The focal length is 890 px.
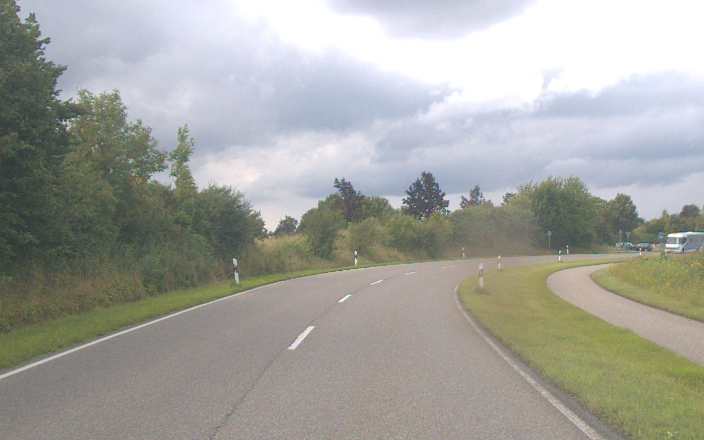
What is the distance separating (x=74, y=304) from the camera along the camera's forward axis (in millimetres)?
21034

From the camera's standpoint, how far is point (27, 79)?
17619 mm

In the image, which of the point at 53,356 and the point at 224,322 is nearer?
the point at 53,356

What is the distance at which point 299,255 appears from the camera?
5365cm

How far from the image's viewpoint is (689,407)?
888 centimetres

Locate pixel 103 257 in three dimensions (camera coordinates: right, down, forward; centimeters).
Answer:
(-776, 112, 2823)

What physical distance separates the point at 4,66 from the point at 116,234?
14127 millimetres

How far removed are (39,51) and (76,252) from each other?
24.1 feet

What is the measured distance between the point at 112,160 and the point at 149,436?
917 inches

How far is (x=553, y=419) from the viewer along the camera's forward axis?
8019 mm

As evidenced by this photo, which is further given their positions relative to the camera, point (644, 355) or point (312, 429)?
point (644, 355)

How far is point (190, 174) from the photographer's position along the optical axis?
3720 cm

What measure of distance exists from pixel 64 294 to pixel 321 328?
325 inches

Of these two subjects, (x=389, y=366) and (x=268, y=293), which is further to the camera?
(x=268, y=293)

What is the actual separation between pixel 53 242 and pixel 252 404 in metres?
16.0

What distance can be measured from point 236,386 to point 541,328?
30.7 feet

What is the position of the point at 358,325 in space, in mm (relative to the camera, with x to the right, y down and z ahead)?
(143, 2074, 18245)

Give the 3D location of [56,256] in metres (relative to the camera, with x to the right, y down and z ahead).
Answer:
(-8.56, 1.01, 26.19)

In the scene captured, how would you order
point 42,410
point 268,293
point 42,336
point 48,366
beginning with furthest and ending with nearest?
1. point 268,293
2. point 42,336
3. point 48,366
4. point 42,410

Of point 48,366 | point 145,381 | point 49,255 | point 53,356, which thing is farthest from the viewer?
point 49,255

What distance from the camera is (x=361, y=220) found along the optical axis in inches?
2670

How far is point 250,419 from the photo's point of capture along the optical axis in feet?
26.9

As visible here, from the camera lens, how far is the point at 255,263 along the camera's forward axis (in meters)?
41.7
